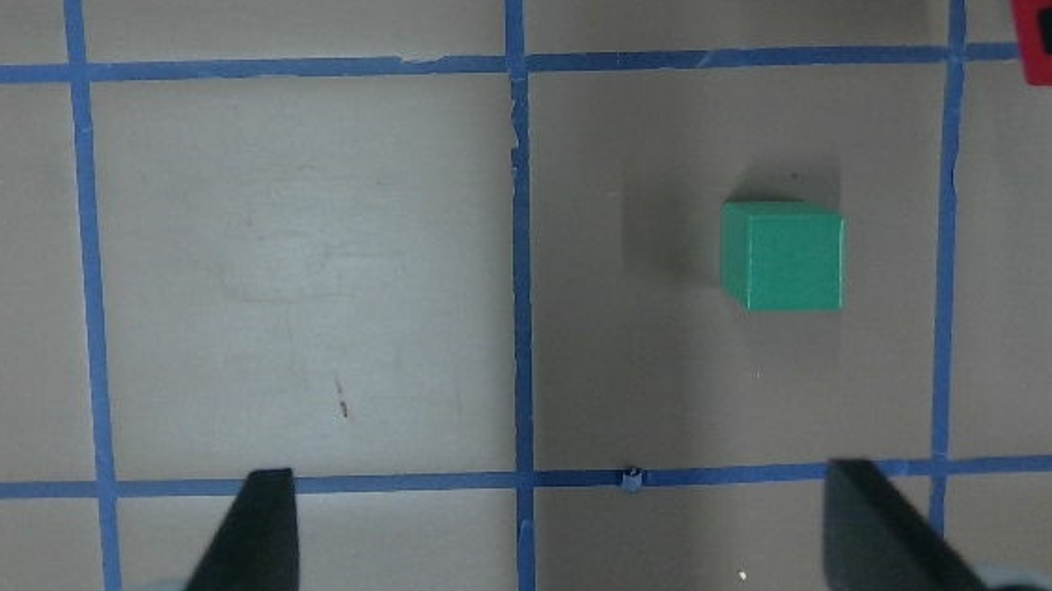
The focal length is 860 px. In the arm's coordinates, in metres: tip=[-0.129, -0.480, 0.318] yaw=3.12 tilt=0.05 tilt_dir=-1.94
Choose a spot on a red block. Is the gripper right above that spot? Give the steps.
Red block: pixel (1047, 34)
Going straight down, the gripper lands at: (503, 239)
Error right in the image: about 0.246 m
Error up in the image: about 0.100 m
Image right, in the arm's axes = (cos(yaw), sin(yaw)) = (cos(3.12), sin(3.12)) = (-1.000, 0.022)
Image up, in the arm's axes = (-sin(yaw), cos(yaw)) = (-0.022, -1.000)
Move = error right * image right + error up * image up = 0.246 * (-1.000, 0.022) + 0.100 * (-0.022, -1.000) = (-0.248, -0.095) m
Target = tip + move = (-0.129, -0.480) + (-0.248, -0.095) = (-0.377, -0.575) m
Distance to move = sqrt((-0.248)^2 + (-0.095)^2) = 0.266 m
Lined up (within 0.02 m)? 0.266 >= 0.02, so no
